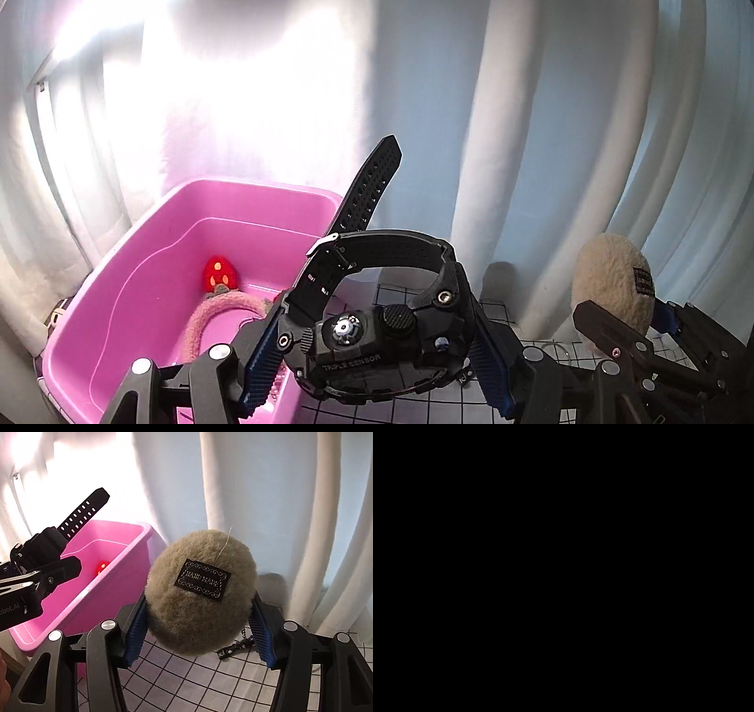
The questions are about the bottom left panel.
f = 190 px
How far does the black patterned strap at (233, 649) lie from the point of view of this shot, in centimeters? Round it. approximately 33 cm
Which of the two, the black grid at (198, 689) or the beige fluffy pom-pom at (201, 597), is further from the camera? the black grid
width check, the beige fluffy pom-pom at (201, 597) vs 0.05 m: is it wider yes
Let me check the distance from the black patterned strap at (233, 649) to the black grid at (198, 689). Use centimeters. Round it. approximately 11 cm
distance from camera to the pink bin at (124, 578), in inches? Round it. approximately 13 in
